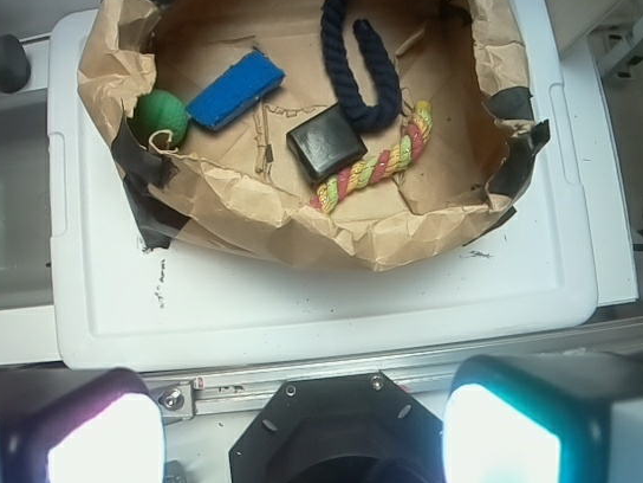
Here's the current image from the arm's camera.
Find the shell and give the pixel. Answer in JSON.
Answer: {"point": null}
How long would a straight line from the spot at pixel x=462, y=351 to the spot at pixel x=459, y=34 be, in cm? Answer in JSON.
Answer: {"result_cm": 22.9}
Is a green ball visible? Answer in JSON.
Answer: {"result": true}
